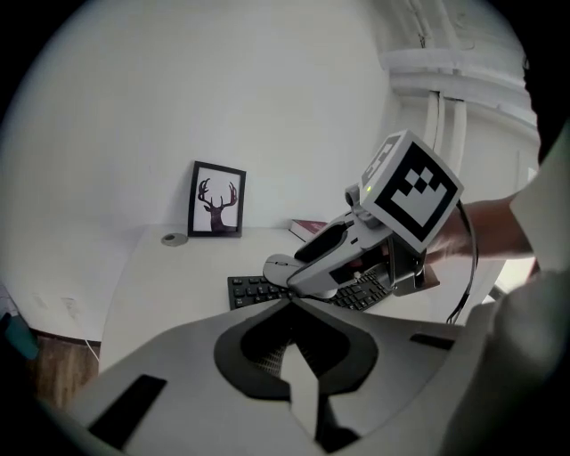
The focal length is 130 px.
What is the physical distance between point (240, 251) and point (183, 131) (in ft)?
1.158

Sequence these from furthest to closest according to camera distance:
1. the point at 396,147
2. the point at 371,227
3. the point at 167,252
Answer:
the point at 167,252
the point at 371,227
the point at 396,147

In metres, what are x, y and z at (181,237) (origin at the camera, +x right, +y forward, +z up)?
(-0.266, 0.291, -0.022)

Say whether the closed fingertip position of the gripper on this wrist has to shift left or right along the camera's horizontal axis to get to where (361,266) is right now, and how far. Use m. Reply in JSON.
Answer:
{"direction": "right", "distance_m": 0.062}

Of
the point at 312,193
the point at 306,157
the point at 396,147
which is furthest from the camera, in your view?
the point at 312,193

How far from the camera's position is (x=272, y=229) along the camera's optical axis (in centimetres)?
52.5

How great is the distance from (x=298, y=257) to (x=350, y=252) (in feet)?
0.342

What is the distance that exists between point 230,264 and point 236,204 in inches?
7.36

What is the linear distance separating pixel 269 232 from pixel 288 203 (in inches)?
5.74

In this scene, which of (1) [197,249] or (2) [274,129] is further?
(2) [274,129]

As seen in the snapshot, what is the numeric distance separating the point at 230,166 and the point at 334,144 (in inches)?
18.24

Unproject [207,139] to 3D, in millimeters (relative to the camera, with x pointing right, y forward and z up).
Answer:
(-215, 295, 243)

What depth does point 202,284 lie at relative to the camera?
197mm

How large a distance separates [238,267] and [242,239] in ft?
0.437

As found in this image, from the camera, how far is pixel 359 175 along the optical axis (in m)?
0.719

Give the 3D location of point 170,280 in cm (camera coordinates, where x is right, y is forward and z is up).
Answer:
(-19.2, 17.5, -8.7)

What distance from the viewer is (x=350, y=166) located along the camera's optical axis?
64.9 centimetres

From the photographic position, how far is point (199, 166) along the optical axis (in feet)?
0.998

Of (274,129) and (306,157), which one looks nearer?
(274,129)

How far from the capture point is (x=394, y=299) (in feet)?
0.943

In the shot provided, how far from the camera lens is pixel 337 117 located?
0.473 meters

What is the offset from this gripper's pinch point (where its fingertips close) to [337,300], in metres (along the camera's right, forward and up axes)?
(0.088, 0.117, -0.083)

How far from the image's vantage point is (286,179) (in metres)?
0.486

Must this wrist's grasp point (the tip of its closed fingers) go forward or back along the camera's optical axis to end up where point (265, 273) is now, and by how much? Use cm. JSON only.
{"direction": "forward", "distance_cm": 5.5}

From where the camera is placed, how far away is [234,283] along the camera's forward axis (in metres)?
0.199

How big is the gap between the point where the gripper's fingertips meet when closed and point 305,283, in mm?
27

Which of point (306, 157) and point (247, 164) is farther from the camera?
point (306, 157)
